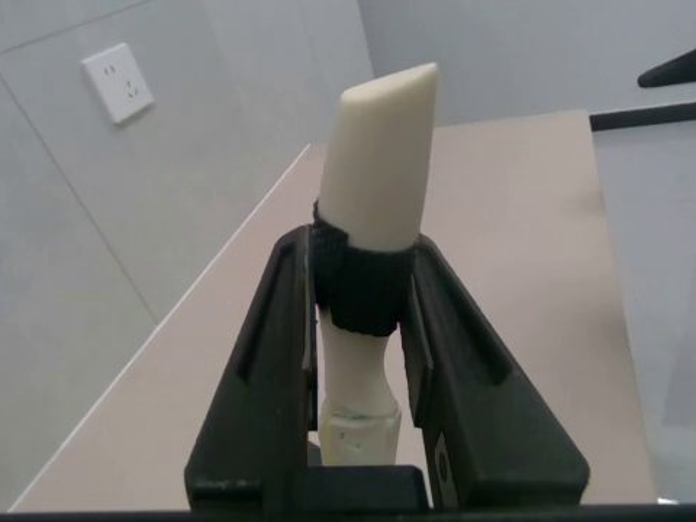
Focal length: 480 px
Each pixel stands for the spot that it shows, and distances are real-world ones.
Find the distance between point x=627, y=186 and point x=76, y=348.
2184 millimeters
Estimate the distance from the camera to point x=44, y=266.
503 millimeters
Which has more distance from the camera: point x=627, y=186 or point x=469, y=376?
point x=627, y=186
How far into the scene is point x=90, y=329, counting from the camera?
554 millimeters
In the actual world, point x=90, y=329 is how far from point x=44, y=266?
97 millimeters
